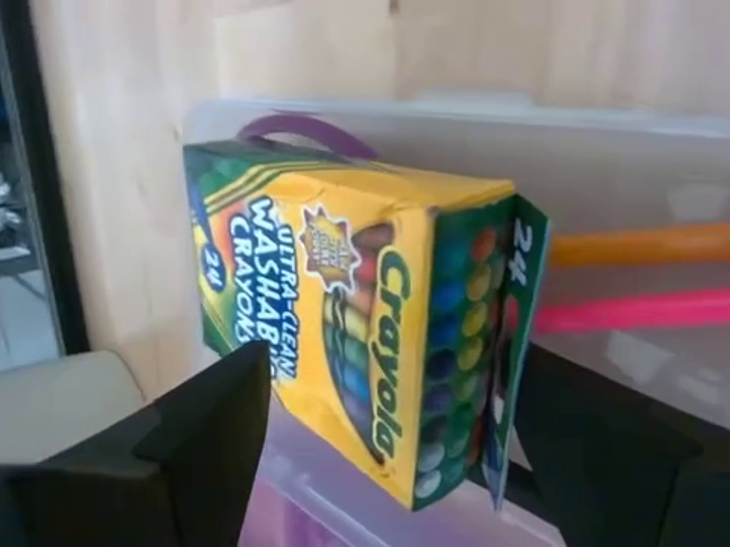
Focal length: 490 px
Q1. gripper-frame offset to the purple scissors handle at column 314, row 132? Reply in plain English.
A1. Using the gripper's own axes, the move from the fingertips to the purple scissors handle at column 314, row 132 is 2.1 centimetres to the left, 4.4 centimetres up and 8.2 centimetres forward.

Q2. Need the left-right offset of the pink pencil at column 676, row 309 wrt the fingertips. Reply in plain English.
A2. 6.7 centimetres to the right to line up with the pink pencil at column 676, row 309.

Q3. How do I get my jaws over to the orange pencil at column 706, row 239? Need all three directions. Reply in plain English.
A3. Move 7.1 centimetres to the right, 2.6 centimetres up and 0.9 centimetres forward.

